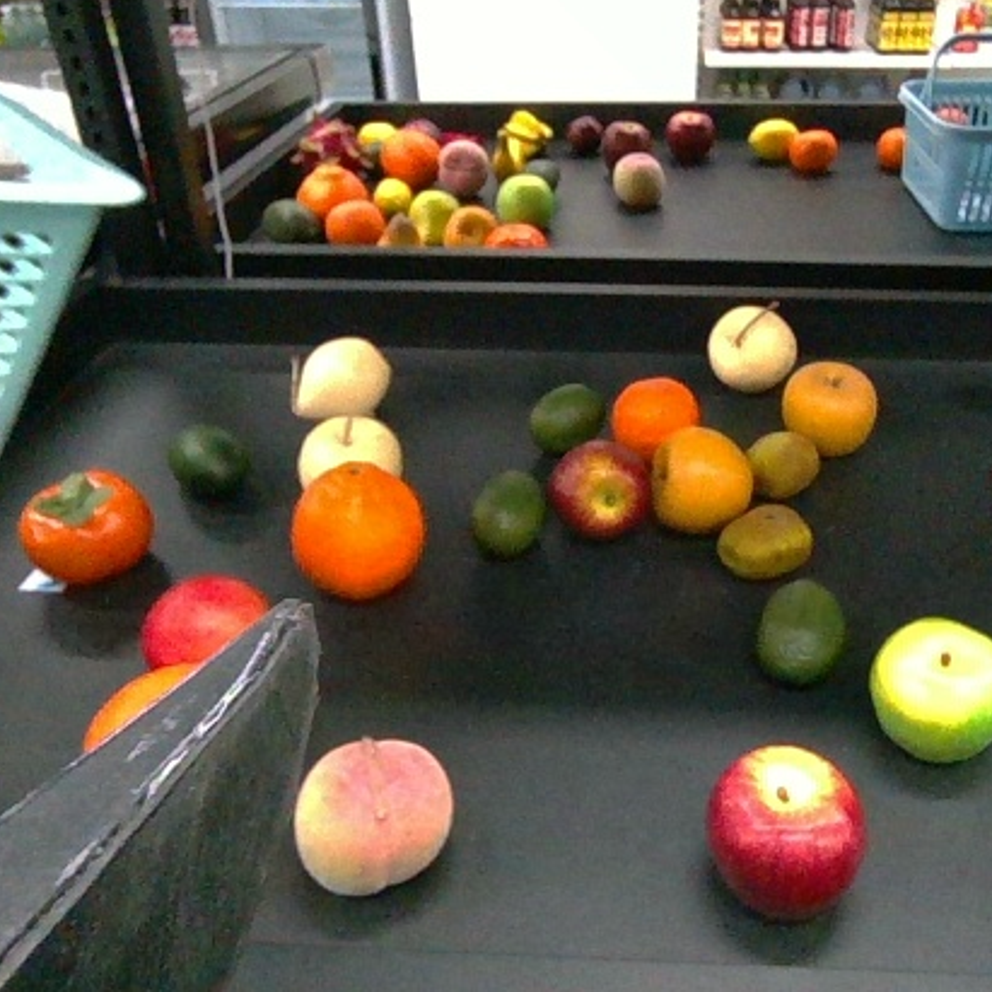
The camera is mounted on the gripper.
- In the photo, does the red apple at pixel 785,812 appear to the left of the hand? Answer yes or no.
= No.
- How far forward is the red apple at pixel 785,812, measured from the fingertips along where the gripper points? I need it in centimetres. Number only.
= 24.9
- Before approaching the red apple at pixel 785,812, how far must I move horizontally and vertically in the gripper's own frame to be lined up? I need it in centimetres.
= 7.4 to the right, 34.7 down
